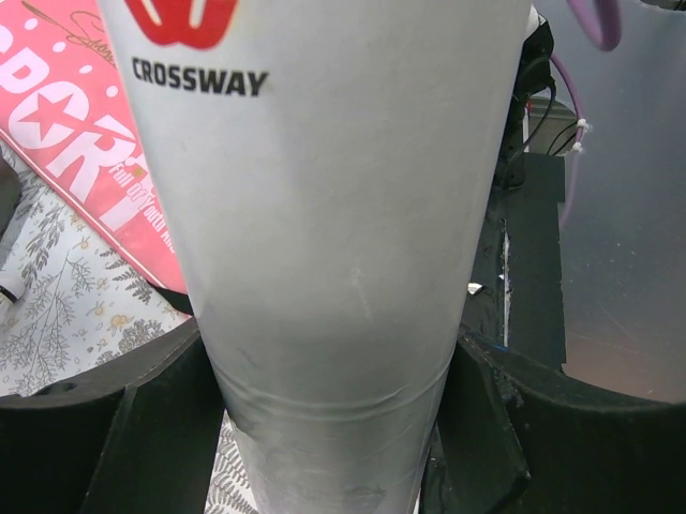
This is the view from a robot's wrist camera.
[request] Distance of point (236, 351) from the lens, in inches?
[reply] 3.4 inches
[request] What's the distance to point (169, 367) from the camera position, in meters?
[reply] 0.090 meters
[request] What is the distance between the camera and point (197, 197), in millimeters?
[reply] 65 millimeters
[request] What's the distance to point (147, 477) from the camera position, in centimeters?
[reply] 7.9 centimeters
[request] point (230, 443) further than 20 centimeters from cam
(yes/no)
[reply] yes
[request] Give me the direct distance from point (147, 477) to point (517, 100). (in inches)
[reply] 19.1 inches
